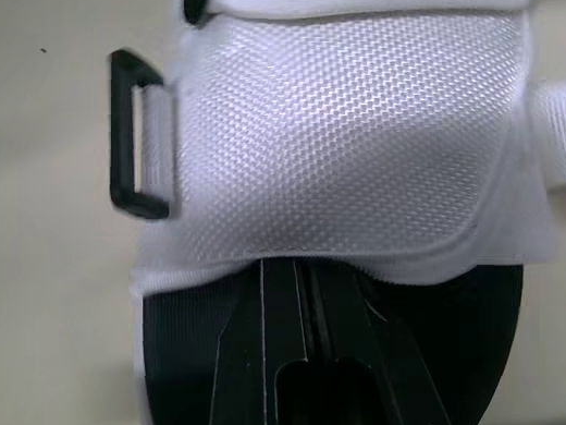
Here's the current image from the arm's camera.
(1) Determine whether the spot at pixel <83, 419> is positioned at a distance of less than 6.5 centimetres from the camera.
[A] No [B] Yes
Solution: [A]
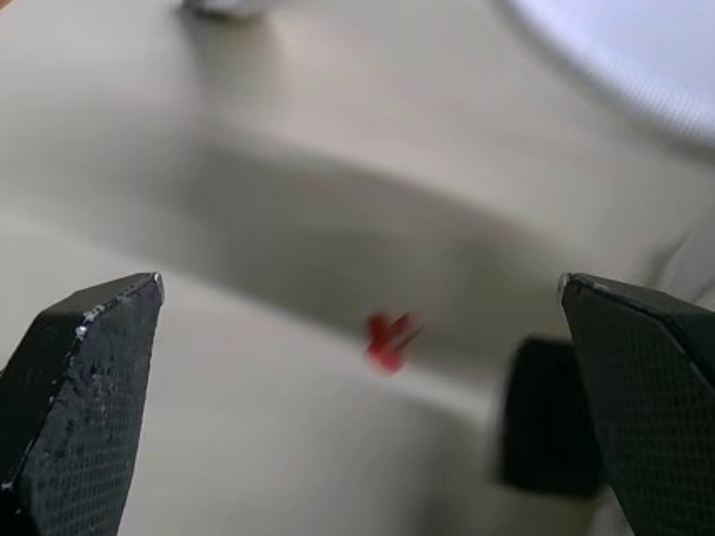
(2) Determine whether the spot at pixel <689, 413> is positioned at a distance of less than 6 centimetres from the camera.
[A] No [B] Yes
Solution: [A]
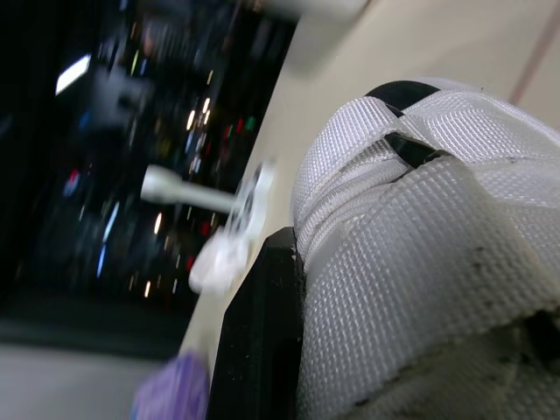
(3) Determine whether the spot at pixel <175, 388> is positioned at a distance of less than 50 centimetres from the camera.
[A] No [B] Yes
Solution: [B]
